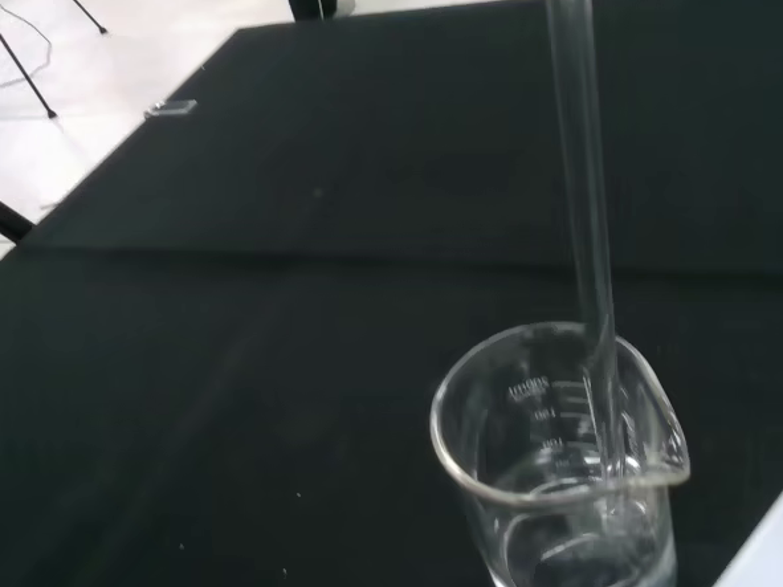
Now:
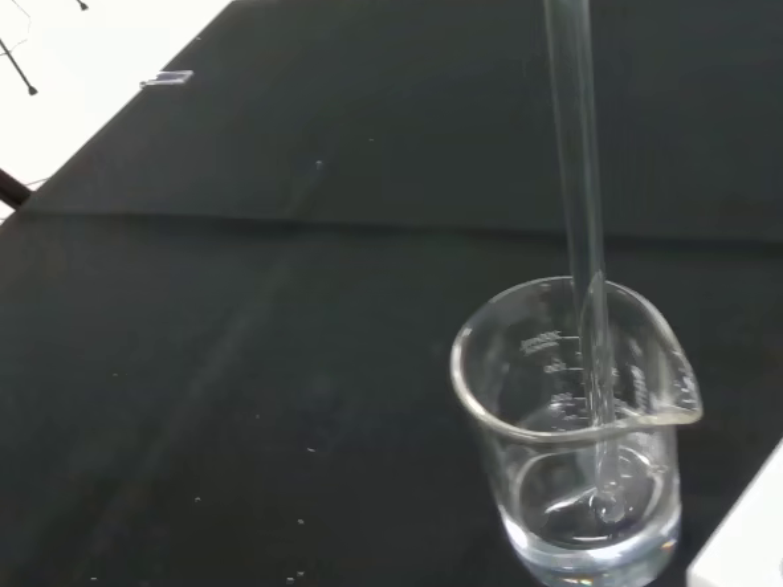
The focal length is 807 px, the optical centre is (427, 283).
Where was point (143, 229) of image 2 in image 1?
[140, 262]
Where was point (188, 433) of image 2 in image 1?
[176, 476]
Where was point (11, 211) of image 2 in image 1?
[12, 245]
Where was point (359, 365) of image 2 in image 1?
[351, 404]
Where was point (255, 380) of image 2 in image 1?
[245, 420]
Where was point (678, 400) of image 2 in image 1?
[666, 457]
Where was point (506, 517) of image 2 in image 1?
[492, 574]
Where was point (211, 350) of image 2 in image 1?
[202, 388]
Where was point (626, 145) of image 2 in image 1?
[627, 173]
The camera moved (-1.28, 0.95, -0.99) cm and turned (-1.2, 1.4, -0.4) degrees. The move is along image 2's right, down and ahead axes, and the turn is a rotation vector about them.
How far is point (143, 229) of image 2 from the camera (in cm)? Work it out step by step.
Same point in image 1: (140, 262)
Lens distortion: small
Without the rotation = (140, 262) rotated by (1.2, -1.4, 0.4) degrees = (118, 243)
Parallax in x = 118 - 143 = -25 px
Pixels from centre = 118 - 427 = -309 px
Depth = (focal length · move right - pixels from centre · move ahead) / parallax = (807 · (-1.28) - (-309) · (-0.99)) / (-25) = (-1032.96 - 305.91) / (-25) = -1338.87 / (-25) = 53.6 cm
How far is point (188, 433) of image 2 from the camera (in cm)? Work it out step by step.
Same point in image 1: (176, 476)
Lens distortion: small
Without the rotation = (176, 476) rotated by (1.2, -1.4, 0.4) degrees = (154, 458)
Parallax in x = 154 - 188 = -34 px
Pixels from centre = 154 - 427 = -273 px
Depth = (focal length · move right - pixels from centre · move ahead) / parallax = (807 · (-1.28) - (-273) · (-0.99)) / (-34) = (-1032.96 - 270.27) / (-34) = -1303.23 / (-34) = 38.3 cm
